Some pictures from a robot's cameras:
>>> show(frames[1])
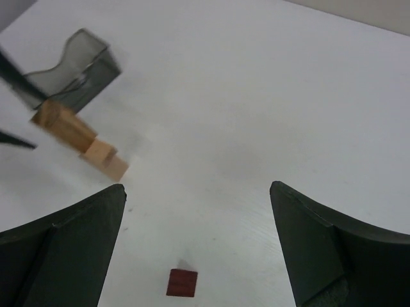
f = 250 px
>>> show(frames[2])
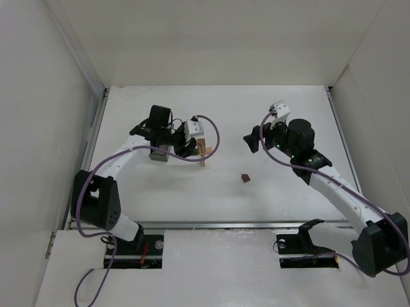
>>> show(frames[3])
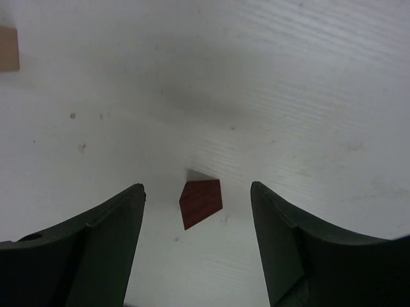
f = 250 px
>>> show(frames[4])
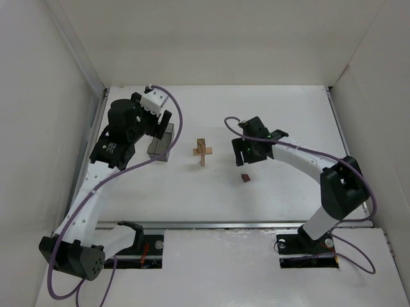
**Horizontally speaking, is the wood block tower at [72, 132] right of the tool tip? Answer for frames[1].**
no

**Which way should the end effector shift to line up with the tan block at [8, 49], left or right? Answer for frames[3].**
left

